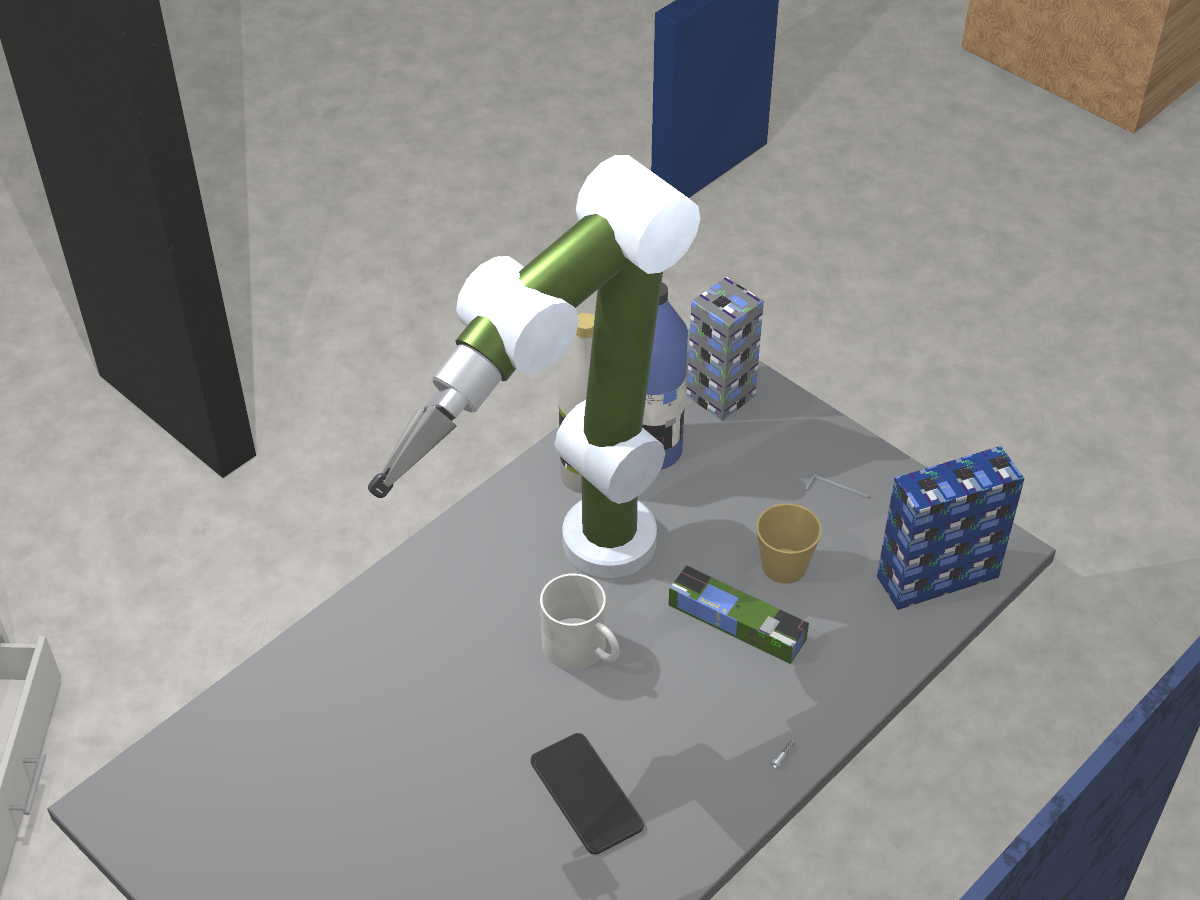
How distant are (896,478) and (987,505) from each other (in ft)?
0.409

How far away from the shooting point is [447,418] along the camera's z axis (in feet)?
6.639

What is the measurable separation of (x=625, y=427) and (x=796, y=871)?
0.984 meters

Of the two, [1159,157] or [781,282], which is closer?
[781,282]

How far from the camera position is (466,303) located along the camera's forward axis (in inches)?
82.30

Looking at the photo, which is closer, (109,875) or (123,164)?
(109,875)

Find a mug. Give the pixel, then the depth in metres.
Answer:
(575, 608), 2.372 metres

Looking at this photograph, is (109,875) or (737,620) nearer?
(109,875)

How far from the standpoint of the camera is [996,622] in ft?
10.576

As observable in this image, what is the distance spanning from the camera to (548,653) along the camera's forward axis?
233.6cm

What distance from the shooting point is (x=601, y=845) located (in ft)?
7.063

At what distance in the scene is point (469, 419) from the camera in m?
3.566

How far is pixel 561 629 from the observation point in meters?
2.276

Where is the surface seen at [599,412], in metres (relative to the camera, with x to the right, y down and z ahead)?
(-0.001, -0.047, 2.253)

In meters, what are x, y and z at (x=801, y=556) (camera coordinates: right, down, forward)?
(0.267, 0.141, 2.375)

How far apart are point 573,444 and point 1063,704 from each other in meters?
1.235

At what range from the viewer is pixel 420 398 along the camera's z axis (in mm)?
3605

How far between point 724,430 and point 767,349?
3.613ft
